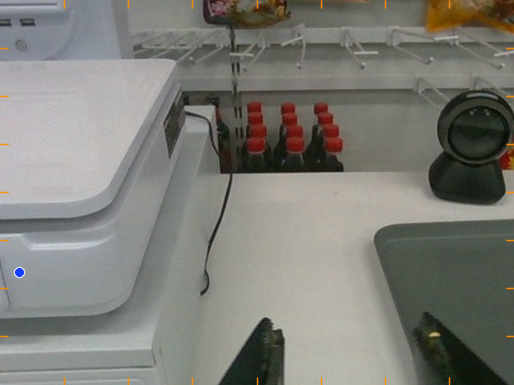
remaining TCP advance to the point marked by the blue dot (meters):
0.140
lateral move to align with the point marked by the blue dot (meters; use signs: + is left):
0.153
